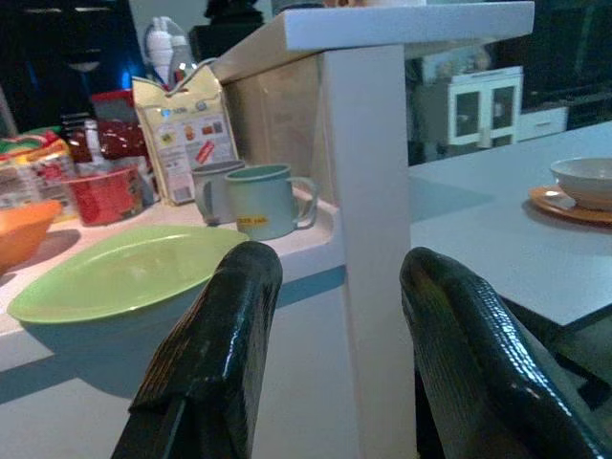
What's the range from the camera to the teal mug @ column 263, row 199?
41.9 cm
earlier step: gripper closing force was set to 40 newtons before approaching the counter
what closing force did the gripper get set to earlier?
40 newtons
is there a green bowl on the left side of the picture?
yes, there is
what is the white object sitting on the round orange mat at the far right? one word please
bowl
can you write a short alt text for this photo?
a black two-fingered gripper reaches toward a counter with dishes and food packages, with a white table to the right.
